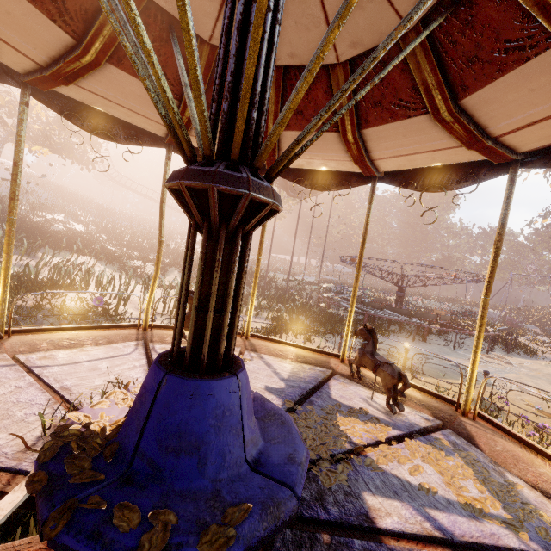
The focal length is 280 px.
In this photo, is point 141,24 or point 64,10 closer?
point 141,24

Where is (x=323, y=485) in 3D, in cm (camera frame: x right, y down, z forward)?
(39, 173, 227)

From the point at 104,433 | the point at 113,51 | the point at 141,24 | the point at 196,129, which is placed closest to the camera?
the point at 141,24

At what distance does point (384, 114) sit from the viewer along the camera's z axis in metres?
3.12

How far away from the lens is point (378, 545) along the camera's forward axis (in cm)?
183

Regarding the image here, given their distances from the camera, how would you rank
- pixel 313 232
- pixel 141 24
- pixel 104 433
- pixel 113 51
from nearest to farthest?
pixel 141 24
pixel 104 433
pixel 113 51
pixel 313 232

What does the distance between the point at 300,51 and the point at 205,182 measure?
7.94ft

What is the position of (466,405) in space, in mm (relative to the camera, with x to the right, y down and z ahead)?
(2552, 1734, 3688)

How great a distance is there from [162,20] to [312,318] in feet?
46.1

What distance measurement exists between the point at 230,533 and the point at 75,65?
417 centimetres

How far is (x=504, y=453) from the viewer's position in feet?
9.95

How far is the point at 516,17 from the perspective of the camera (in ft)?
6.28

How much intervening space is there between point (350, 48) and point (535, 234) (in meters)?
82.0

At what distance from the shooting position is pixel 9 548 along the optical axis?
4.96ft

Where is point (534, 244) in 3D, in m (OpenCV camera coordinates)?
(53.67, -6.52, 57.16)

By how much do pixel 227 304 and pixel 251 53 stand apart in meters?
1.26

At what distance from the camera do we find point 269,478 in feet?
5.20

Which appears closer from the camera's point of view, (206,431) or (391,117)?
(206,431)

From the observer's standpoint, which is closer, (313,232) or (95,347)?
(95,347)

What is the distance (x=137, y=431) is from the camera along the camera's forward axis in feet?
5.06

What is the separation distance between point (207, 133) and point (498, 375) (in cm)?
1379

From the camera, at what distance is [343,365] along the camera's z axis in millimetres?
4953

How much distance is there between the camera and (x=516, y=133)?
2.88 m
